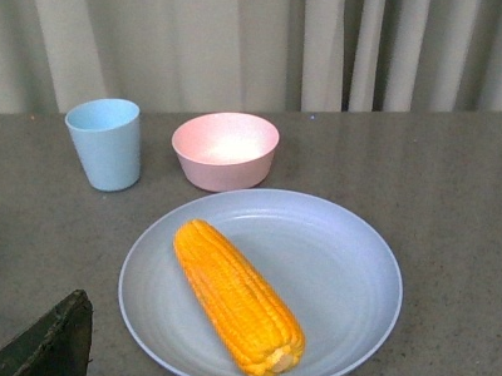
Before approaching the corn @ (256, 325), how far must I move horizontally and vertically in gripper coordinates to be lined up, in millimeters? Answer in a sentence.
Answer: To center the corn @ (256, 325) on the tool axis, the gripper moves 8 mm left and 177 mm down.
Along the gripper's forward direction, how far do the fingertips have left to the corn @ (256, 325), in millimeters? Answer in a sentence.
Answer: In the gripper's forward direction, the gap from the tips to the corn @ (256, 325) measures 170 mm.
